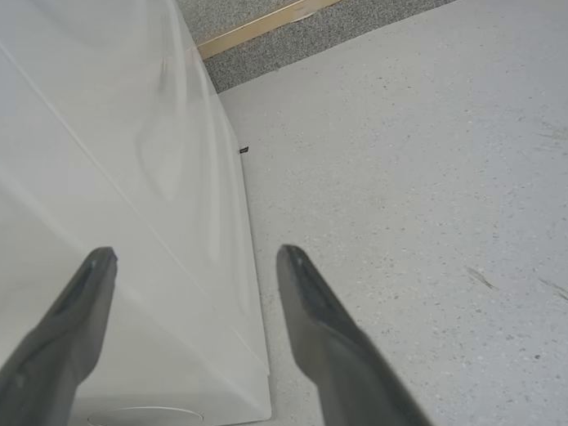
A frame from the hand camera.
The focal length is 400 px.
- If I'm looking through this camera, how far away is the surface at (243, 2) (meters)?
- ~0.888 m
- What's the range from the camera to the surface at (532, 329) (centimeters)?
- ~47.6 cm
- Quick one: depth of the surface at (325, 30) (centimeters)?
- ~86.7 cm
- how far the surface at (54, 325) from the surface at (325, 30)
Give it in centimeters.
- ~89.3 cm
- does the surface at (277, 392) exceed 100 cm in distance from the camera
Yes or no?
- no
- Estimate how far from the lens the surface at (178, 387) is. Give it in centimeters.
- ~32.6 cm
